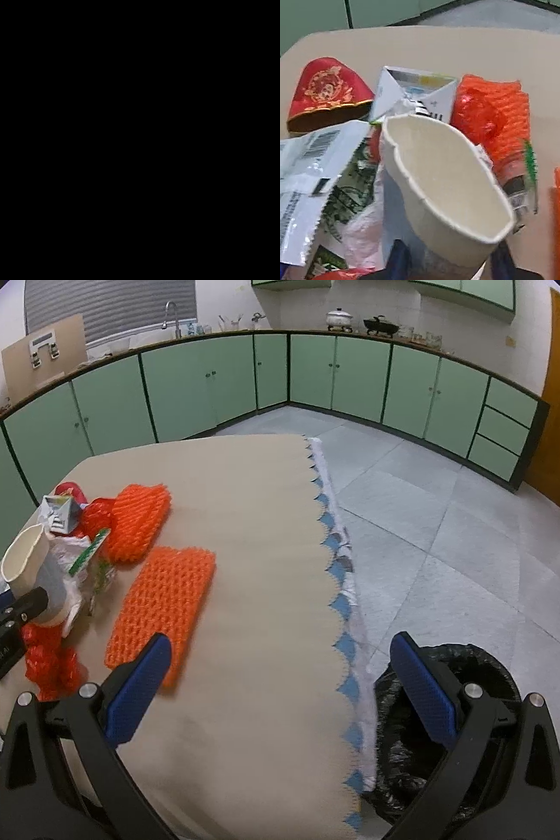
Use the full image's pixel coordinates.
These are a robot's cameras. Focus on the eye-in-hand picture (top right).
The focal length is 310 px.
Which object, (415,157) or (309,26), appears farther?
(309,26)

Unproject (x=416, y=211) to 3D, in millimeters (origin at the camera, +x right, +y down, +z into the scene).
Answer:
(-1, 24, 101)

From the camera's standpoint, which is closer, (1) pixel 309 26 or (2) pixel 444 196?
(2) pixel 444 196

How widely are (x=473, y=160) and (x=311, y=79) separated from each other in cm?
24.8

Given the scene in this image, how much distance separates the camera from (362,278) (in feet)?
0.295

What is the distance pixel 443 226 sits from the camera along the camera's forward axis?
93 mm

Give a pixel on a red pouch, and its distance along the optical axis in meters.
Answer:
(327, 91), 0.313 meters

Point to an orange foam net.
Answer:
(516, 118)

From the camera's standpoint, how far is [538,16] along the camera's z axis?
1895 millimetres

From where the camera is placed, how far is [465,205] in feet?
0.379

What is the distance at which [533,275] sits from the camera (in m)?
0.086

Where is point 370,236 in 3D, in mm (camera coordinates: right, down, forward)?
(-27, 51, 158)

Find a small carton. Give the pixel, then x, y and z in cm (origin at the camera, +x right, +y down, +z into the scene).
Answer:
(414, 91), at (-0.3, -2.8, 17.8)

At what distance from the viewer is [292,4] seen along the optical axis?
126.5cm

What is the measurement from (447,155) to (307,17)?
4.886 feet

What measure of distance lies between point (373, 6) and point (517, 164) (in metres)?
1.641

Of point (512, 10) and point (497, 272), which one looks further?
point (512, 10)

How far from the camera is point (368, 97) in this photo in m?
0.304

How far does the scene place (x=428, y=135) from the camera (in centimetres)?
13.0

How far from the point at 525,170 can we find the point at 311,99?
0.785ft
